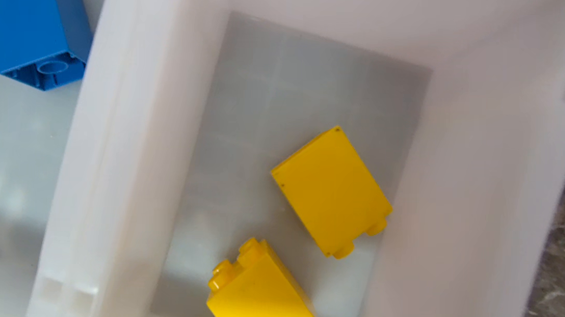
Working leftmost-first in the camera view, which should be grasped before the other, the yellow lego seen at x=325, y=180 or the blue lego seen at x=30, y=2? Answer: The blue lego.
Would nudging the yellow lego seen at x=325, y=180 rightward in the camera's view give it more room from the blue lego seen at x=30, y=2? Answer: Yes.
